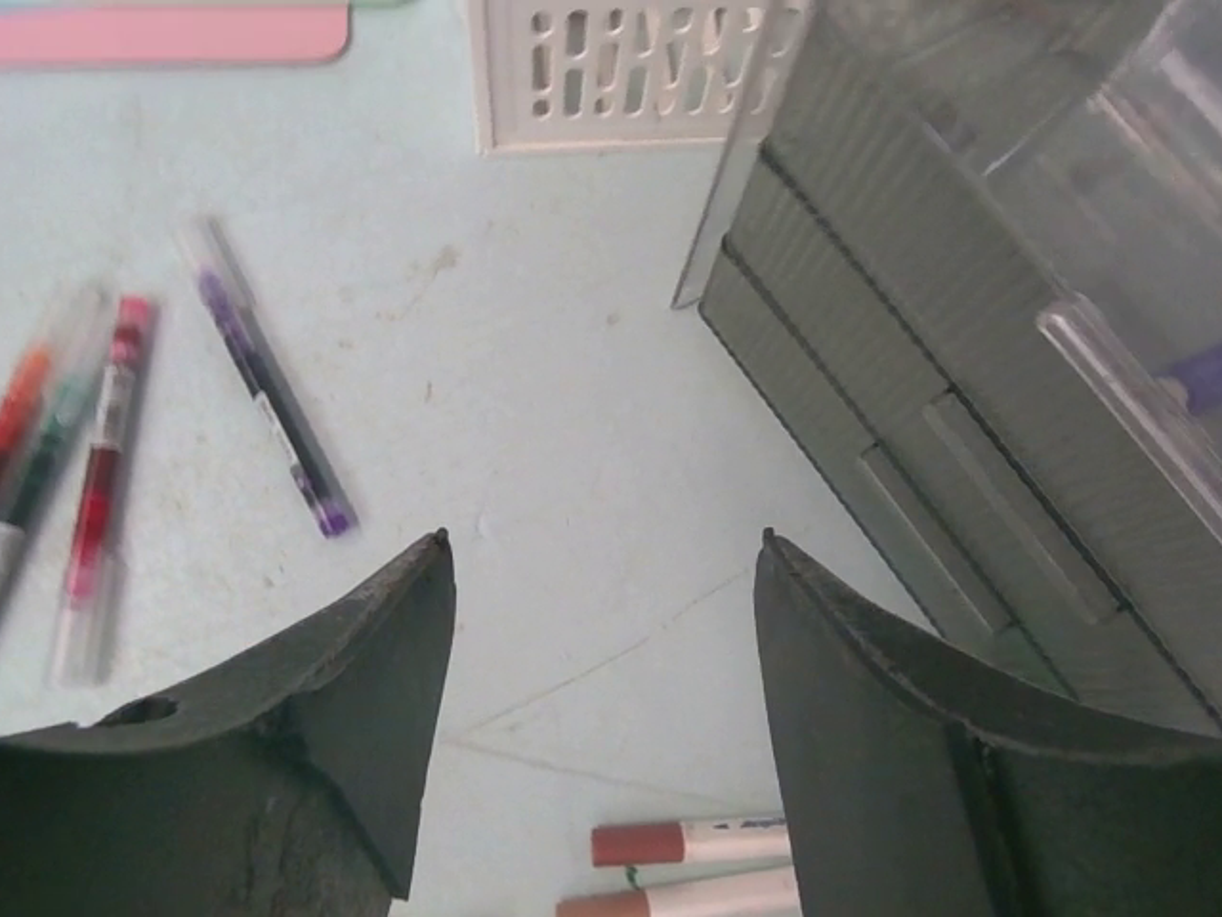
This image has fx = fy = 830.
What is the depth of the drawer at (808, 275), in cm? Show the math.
Actual span ~ 8.1 cm
Opposite edges: (745, 194), (913, 411)
Span in the image = sqrt((913 - 745)**2 + (411 - 194)**2) = 274 px
Depth = focal length * actual span / span in the image = 830 * 8.1 / 274 = 24.5 cm
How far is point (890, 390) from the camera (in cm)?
24.0
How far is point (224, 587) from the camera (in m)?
0.289
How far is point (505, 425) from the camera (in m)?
0.313
